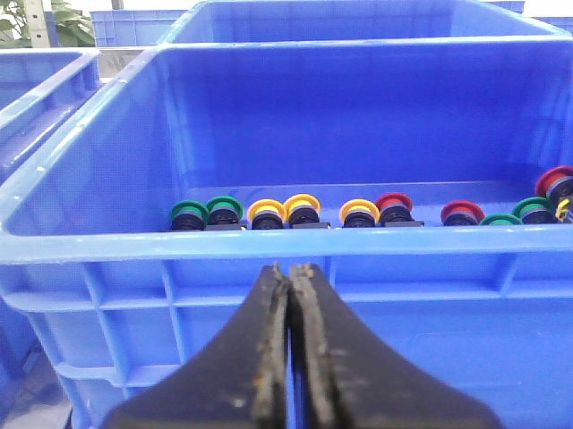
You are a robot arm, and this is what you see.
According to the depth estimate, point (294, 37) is 72.1 cm from the camera.
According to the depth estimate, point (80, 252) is 16.0 cm from the camera.
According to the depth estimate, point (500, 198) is 47.7 cm from the camera.
